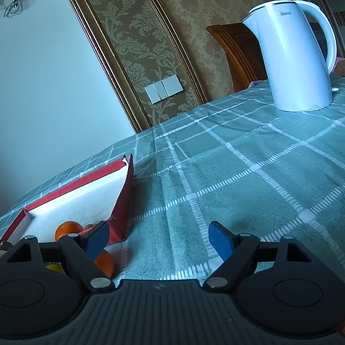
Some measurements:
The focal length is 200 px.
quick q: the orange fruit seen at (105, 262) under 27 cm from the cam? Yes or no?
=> yes
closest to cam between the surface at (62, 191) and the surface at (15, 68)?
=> The surface at (62, 191), it seems.
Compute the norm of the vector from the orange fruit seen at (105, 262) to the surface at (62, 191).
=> I'd say 28.1 cm.
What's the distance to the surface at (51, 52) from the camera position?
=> 68.6 cm or so.
